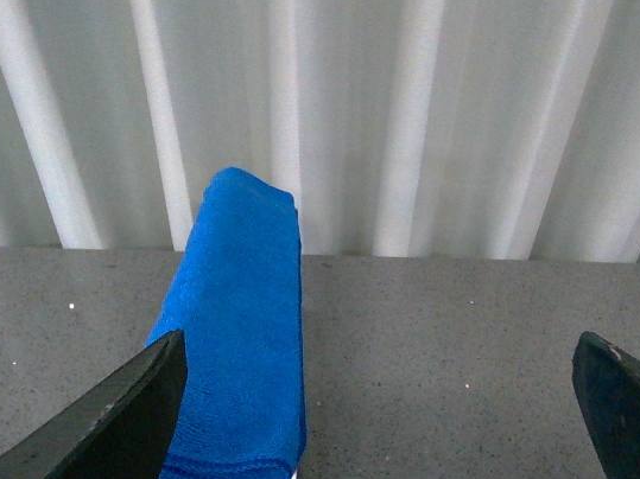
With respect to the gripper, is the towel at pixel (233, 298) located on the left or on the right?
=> Left
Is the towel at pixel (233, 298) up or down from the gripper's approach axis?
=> Down
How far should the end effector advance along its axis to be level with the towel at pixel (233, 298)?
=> Roughly 0.197 metres
